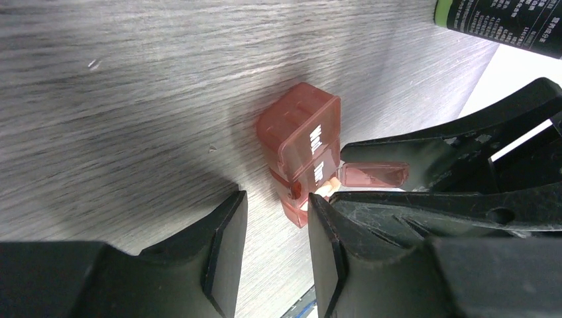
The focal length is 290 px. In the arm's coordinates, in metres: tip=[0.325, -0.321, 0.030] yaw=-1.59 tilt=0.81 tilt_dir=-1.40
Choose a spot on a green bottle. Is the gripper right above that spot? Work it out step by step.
Green bottle: pixel (519, 23)
Going straight down, the gripper lands at: (274, 194)
Offset right in the image ≈ 0.172 m
Offset up in the image ≈ 0.057 m
Image right, in the arm's axes = (cos(yaw), sin(yaw)) = (cos(-1.59), sin(-1.59)) = (-0.019, -1.000)
Image up, in the arm's axes = (-sin(yaw), cos(yaw)) = (1.000, -0.019)
Move = offset right × image right + offset up × image up = 0.172 × (-0.019, -1.000) + 0.057 × (1.000, -0.019) = (0.054, -0.173) m
New position = tip + move = (0.325, -0.321) + (0.054, -0.173) = (0.379, -0.494) m
Length of the move = √(0.054² + (-0.173)²) = 0.181 m
Lined up (within 0.02 m)? 0.181 ≥ 0.02, so no
